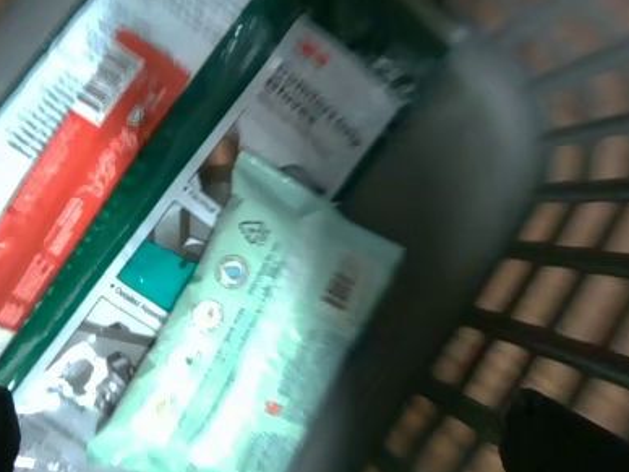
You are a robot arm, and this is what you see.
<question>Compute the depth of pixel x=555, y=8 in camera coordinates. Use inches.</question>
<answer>Roughly 8.4 in.</answer>
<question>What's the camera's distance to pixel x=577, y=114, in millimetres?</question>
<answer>Roughly 240 mm.</answer>
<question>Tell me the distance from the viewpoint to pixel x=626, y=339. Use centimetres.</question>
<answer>Roughly 18.7 cm.</answer>
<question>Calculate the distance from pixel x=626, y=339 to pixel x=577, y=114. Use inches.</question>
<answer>Roughly 4.0 in.</answer>
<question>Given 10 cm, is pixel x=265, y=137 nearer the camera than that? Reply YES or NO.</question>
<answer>NO.</answer>
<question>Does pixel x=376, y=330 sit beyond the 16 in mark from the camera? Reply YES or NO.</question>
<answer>NO.</answer>
